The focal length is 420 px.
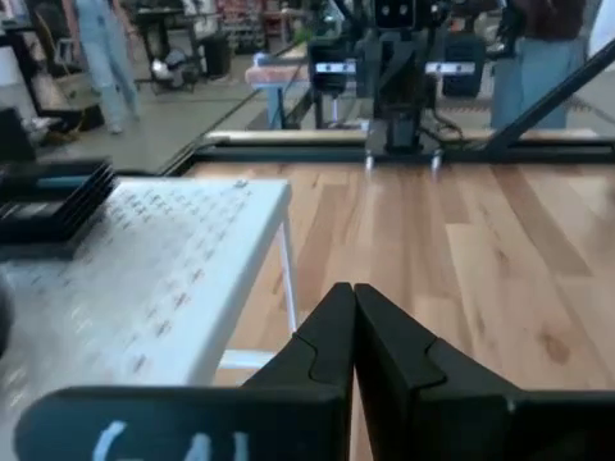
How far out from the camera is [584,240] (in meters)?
0.458

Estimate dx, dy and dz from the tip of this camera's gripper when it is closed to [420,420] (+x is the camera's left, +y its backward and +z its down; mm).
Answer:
(-2, 51, 7)

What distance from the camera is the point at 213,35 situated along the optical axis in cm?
530.6

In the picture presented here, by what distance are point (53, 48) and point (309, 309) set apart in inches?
200.71

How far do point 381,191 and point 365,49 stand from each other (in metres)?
0.219

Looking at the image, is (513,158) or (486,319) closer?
(486,319)

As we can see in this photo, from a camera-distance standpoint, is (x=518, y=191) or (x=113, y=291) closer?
(x=113, y=291)

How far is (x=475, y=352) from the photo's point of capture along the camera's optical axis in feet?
1.073

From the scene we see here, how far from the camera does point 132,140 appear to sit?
3.843 meters

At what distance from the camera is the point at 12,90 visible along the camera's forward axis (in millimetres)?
4237

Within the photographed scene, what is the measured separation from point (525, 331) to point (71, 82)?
213.83 inches

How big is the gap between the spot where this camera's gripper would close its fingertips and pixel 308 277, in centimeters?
32.5

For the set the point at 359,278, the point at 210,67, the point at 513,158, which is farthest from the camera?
the point at 210,67

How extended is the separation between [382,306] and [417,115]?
63.0cm

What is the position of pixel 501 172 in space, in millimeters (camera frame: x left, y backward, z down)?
(-306, -642, -92)

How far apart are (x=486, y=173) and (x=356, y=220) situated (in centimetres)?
25.4

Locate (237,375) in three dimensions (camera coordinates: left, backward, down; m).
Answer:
(0.054, -0.324, 0.114)

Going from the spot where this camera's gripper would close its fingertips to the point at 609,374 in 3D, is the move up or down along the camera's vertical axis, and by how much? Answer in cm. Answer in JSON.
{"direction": "down", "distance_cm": 8.8}

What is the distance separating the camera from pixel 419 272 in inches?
16.88

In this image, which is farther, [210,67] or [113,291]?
[210,67]

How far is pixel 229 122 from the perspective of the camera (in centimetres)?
402.6

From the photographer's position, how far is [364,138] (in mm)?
773

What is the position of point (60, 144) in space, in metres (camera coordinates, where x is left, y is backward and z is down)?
(2.235, -3.812, -0.783)

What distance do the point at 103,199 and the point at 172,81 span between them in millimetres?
5781

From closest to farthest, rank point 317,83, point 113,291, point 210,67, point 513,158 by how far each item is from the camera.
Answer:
point 113,291 < point 317,83 < point 513,158 < point 210,67

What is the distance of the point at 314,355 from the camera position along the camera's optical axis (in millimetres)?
66

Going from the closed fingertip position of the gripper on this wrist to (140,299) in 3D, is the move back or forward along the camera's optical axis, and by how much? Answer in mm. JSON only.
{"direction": "forward", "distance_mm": 55}
